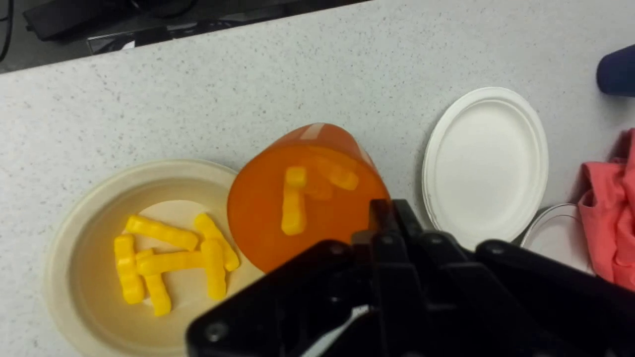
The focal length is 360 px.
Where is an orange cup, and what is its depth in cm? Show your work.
Pixel: (318, 148)
Endpoints: (232, 231), (372, 161)
Apparent size = √((372 - 232)² + (231 - 161)²) = 157 px
Physical size ≈ 7.7 cm
Distance = focal length · physical size / apparent size = 360 · 7.7 / 157 = 17.7 cm
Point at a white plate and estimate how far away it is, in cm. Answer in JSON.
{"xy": [486, 161], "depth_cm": 41.7}
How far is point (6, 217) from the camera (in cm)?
24.7
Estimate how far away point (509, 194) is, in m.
0.44
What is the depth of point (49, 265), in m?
0.23
